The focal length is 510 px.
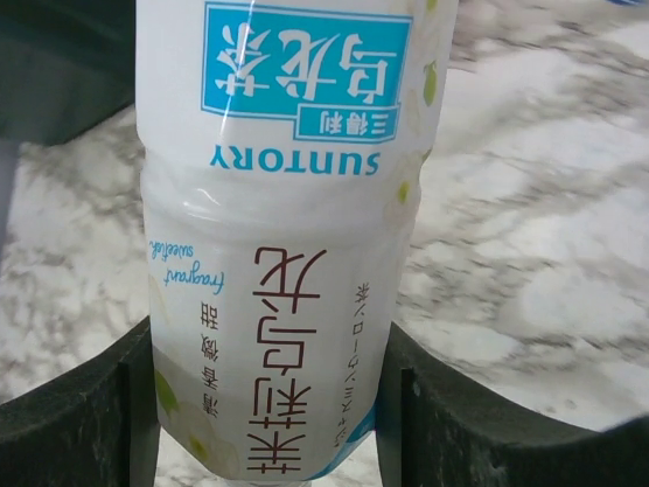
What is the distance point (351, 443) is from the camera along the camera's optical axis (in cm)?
11.6

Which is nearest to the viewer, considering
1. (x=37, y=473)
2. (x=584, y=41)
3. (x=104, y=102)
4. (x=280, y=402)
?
(x=37, y=473)

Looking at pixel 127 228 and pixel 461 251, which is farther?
pixel 127 228

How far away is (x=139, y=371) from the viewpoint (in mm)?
103

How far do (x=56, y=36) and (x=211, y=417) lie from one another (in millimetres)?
455

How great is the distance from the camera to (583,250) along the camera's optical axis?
31.9 cm

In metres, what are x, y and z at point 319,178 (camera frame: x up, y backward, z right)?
(0.011, -0.084, -0.001)

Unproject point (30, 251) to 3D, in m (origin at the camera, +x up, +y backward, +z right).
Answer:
(-0.011, -0.660, -0.399)

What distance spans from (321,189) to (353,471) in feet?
1.158

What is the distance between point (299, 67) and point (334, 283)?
0.038 meters

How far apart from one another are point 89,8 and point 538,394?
0.504 meters

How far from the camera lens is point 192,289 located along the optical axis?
9.4 cm

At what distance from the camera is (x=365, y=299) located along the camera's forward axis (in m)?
0.098

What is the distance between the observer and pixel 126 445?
3.64 inches

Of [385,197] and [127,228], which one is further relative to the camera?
[127,228]

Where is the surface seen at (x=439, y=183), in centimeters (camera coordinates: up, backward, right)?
(4.2, -37.0, 8.2)

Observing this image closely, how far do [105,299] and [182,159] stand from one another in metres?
0.538

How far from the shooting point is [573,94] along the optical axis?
1.082 feet

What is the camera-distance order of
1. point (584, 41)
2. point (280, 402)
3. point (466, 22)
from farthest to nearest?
point (466, 22)
point (584, 41)
point (280, 402)

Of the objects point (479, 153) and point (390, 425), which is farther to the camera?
point (479, 153)

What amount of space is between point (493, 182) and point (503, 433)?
1.007 feet

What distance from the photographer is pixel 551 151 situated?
333 mm

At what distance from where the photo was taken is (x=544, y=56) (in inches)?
13.41
